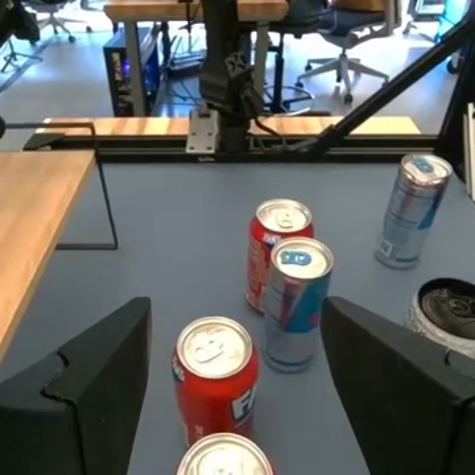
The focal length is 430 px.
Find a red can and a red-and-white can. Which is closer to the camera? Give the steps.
Red can: pixel (214, 356), depth ≈ 30.8 cm
Red-and-white can: pixel (281, 219), depth ≈ 42.7 cm
Comparison: 30.8 < 42.7
Closer to the camera: red can
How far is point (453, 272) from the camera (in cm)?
53.8
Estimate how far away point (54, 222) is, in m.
0.392
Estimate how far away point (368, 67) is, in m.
3.021
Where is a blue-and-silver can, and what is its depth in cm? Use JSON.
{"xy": [302, 256], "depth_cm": 36.7}
